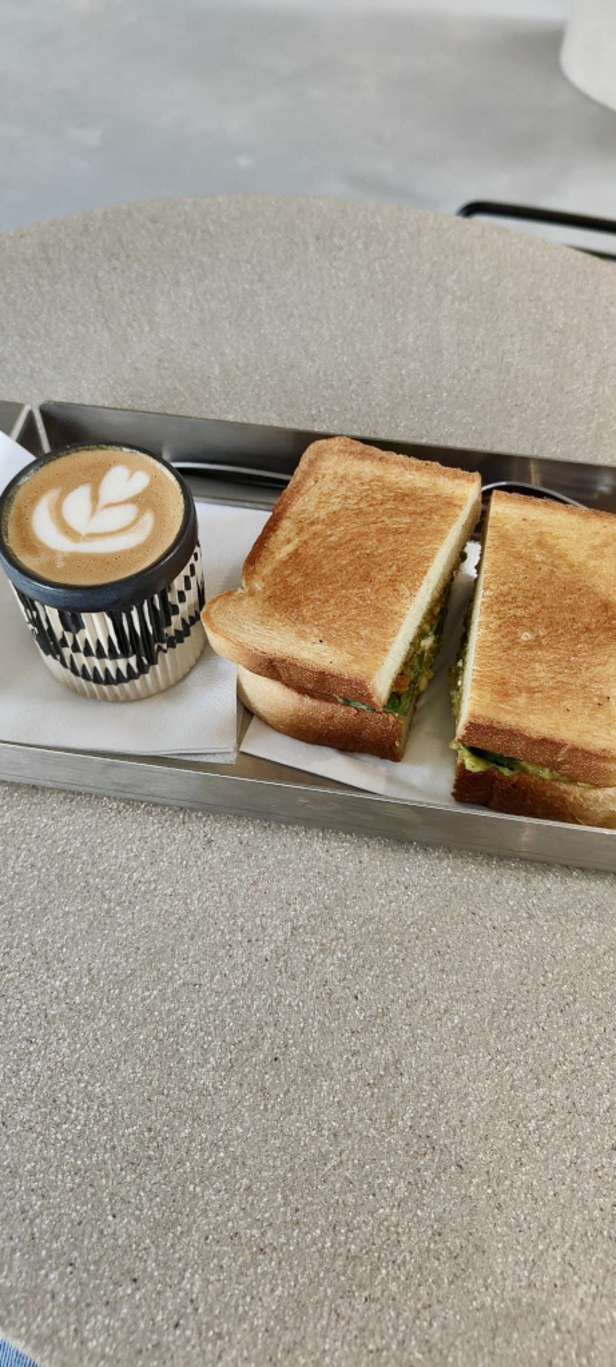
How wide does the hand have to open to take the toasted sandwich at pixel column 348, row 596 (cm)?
8.4

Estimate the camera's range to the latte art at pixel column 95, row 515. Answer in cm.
53.1

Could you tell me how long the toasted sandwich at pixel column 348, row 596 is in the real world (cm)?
12.3

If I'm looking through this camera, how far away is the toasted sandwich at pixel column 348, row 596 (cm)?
55.3

